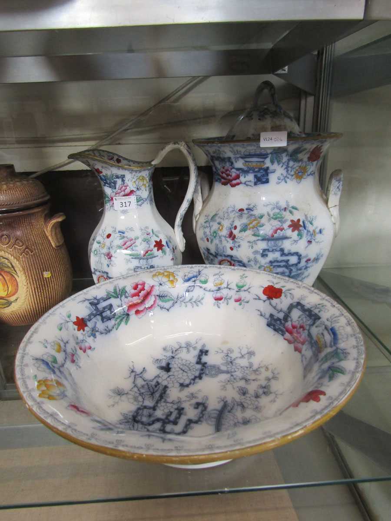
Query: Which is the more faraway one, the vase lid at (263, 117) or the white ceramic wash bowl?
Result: The farther one is the vase lid.
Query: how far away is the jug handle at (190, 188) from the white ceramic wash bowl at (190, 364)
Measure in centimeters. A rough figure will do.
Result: I'd say 29 centimetres.
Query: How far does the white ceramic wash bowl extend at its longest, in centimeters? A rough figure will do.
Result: My estimate is 44 centimetres.
